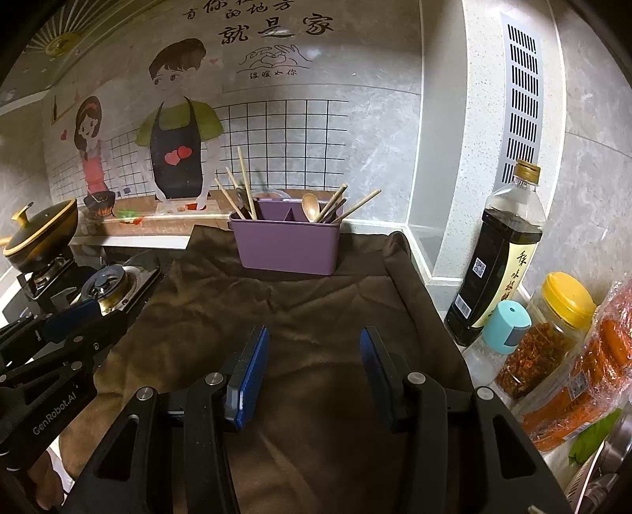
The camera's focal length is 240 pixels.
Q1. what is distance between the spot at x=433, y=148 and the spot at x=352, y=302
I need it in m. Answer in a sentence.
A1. Measured in 3D, the distance from the spot at x=433, y=148 to the spot at x=352, y=302 is 0.296 m.

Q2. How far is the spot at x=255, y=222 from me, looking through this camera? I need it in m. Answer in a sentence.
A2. The distance from the camera to the spot at x=255, y=222 is 0.388 m.

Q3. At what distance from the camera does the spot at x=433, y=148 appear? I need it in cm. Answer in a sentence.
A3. The estimated depth of the spot at x=433, y=148 from the camera is 34.4 cm.

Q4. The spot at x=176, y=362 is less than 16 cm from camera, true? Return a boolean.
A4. False

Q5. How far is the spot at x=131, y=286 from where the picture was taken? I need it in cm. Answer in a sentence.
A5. The camera sees the spot at x=131, y=286 at a depth of 38.8 cm.

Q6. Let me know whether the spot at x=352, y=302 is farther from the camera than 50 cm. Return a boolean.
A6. False

